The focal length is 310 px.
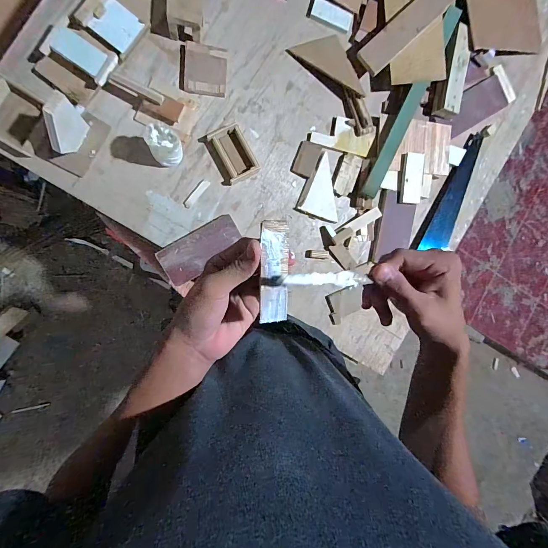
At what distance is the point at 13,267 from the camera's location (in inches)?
52.05

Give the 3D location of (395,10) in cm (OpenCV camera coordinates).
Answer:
(28.9, -62.8, 73.6)

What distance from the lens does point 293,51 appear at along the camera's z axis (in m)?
0.744

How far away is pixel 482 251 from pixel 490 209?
8.82 inches

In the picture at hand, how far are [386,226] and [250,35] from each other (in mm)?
566

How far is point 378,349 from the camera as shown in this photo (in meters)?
0.843

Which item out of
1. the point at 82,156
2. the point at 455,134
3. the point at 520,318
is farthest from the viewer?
the point at 520,318

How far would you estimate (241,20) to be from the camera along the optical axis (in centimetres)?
72.6

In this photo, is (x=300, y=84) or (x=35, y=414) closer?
(x=300, y=84)

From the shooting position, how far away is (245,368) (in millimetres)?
354

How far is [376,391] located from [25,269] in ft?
4.881

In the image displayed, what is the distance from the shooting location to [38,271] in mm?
1354

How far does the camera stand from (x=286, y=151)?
762 mm

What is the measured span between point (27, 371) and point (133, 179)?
1.251 meters

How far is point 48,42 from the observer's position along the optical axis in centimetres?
60.3

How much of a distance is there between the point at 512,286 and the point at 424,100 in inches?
49.43

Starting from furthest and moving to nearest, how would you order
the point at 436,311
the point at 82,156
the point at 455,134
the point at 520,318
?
the point at 520,318
the point at 455,134
the point at 82,156
the point at 436,311

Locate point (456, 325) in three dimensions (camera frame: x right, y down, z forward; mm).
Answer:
(174, 49, 294)

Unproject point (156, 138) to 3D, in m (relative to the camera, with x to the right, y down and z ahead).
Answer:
(-0.233, -0.269, 0.614)

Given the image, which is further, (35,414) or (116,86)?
(35,414)

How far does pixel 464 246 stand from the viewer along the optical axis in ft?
4.940

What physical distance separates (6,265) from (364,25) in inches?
62.13

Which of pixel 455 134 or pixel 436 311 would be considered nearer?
pixel 436 311
